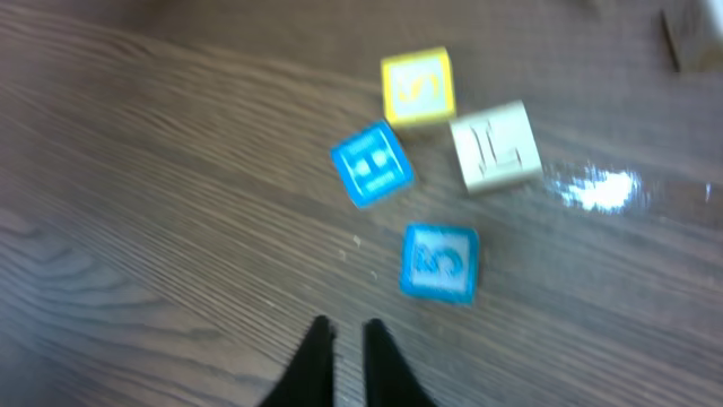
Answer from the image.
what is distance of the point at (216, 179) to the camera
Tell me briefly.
Depth: 22.9 centimeters.
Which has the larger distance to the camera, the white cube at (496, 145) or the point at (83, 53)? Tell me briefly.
The point at (83, 53), I'd say.
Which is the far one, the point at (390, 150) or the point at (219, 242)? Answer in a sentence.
That would be the point at (219, 242).
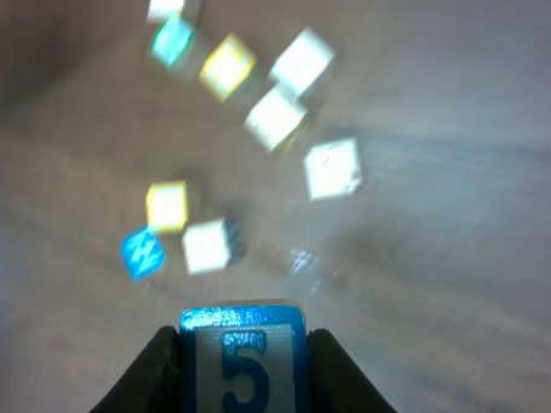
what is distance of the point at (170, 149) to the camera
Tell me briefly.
Depth: 32.7 centimeters.
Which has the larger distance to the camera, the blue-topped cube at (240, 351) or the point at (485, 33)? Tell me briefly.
The point at (485, 33), I'd say.
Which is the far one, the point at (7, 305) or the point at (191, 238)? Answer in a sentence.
That would be the point at (7, 305).
